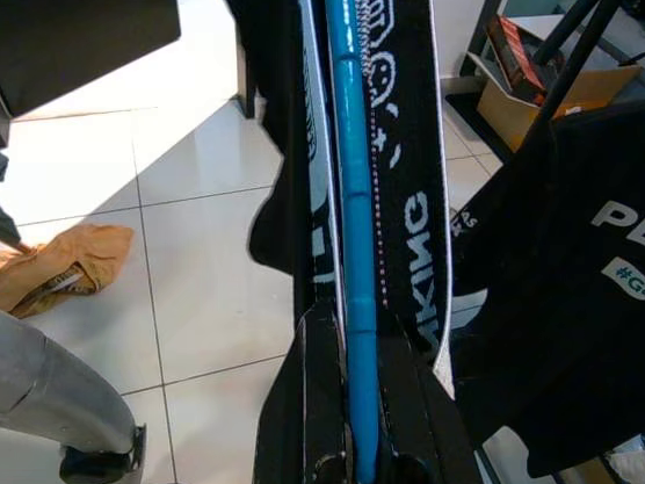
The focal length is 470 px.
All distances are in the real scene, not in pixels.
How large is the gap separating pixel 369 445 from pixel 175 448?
919mm

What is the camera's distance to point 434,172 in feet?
0.38

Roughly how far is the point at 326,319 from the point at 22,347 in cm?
40.6

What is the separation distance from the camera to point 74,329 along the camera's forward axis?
100.7 cm

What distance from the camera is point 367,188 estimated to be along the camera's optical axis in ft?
0.25

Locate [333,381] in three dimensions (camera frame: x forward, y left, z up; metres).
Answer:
(0.076, -0.002, -0.022)

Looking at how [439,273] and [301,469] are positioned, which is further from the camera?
[439,273]

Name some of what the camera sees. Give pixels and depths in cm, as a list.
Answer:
- blue bar [352, 268]: 7.3 cm

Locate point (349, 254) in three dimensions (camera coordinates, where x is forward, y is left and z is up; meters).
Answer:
(0.074, -0.004, -0.002)

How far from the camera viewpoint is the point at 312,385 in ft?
0.25

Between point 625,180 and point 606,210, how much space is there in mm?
35

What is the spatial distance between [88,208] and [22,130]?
406mm

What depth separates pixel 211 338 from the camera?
1024 millimetres

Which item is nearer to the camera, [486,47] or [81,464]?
[81,464]

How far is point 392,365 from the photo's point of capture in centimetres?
8.0

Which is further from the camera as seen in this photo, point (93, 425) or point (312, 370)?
point (93, 425)

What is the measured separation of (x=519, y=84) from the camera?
1.34m

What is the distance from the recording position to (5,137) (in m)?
1.40
